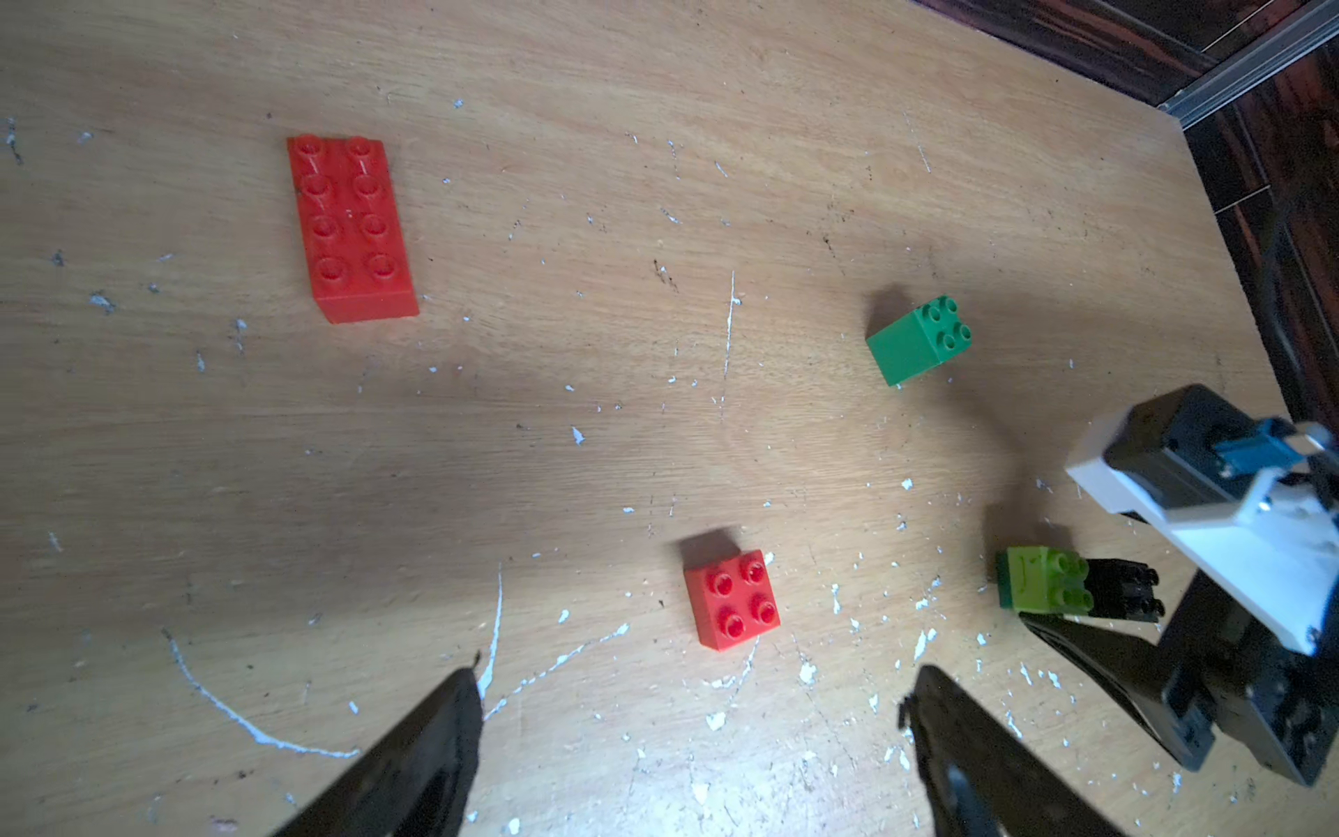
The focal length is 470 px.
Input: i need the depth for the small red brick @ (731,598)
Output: around 20.1 centimetres
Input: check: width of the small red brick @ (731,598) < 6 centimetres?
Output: yep
